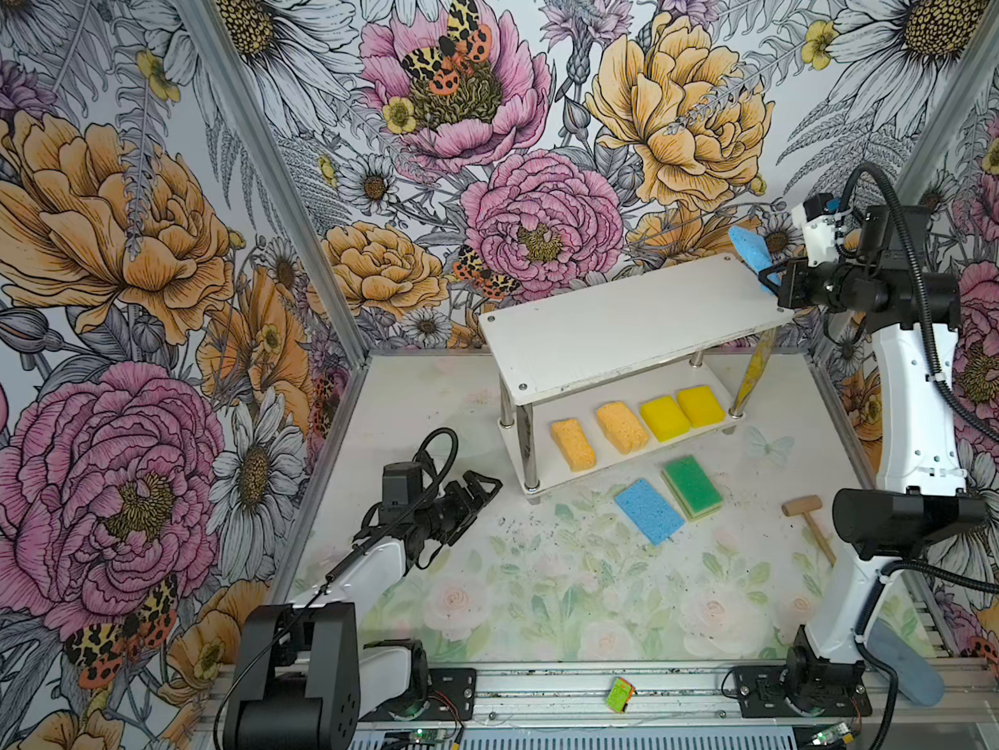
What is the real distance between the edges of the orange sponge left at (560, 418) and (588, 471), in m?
0.123
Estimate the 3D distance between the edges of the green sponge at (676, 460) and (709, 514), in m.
0.122
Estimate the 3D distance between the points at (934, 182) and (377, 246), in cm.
111.4
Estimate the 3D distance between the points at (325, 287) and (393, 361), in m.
0.240
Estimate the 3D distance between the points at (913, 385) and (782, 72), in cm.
62.6
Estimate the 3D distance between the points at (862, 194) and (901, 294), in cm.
60.9
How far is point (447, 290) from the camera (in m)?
1.150
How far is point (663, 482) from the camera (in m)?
0.994
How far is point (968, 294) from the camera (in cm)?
82.4
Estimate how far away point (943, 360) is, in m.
0.504
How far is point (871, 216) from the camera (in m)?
0.572
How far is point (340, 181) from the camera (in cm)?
94.9
